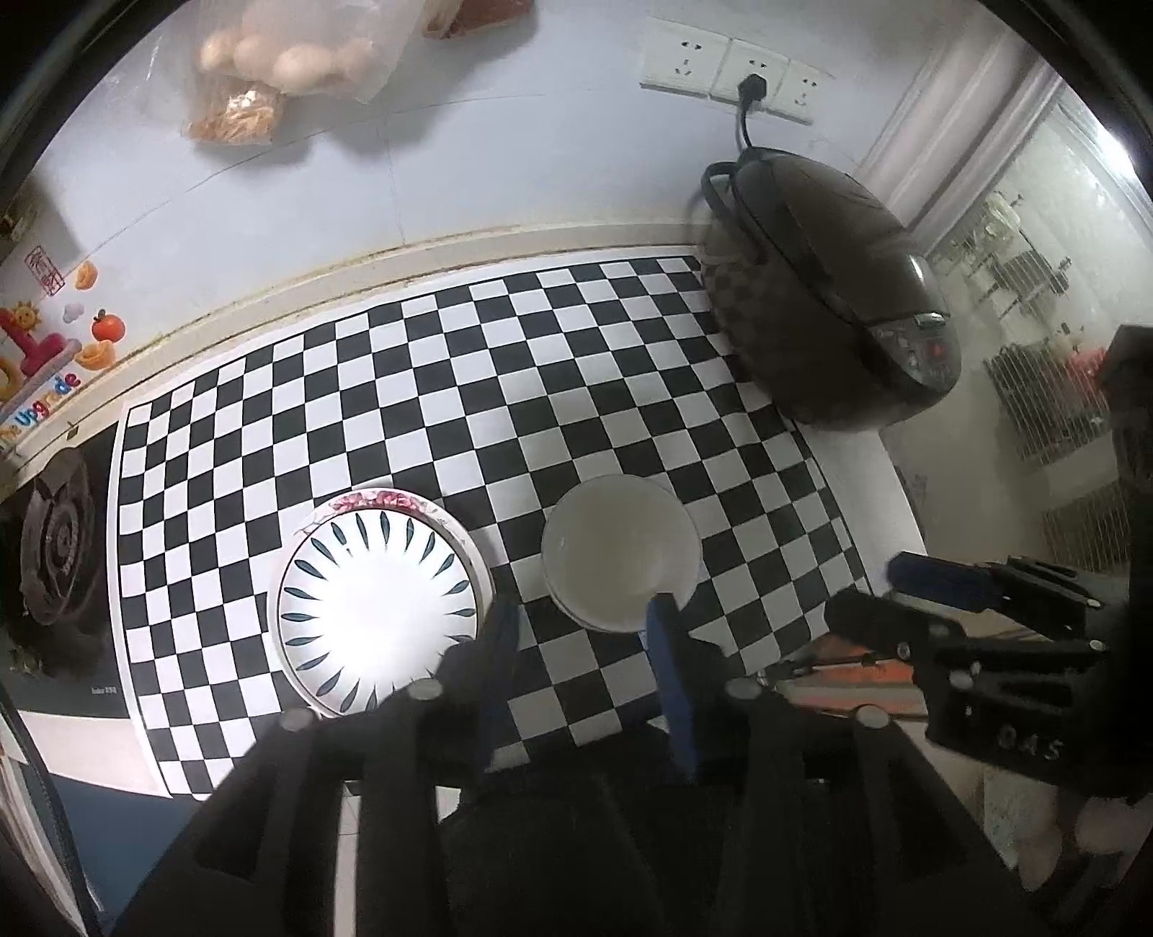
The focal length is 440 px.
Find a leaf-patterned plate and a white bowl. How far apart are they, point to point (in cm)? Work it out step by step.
Leaf-patterned plate: pixel (374, 593), depth: about 32.9 cm
White bowl: pixel (618, 545), depth: about 29.4 cm
Difference across the image: about 20.0 cm
Depth difference = 32.9 - 29.4 = 3.5 cm
Straight-line distance = sqrt(difference across the image^2 + depth difference^2) = sqrt(20.0^2 + 3.5^2) = 20.3 cm
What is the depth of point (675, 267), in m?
0.534
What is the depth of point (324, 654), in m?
0.296
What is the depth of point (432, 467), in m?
0.390
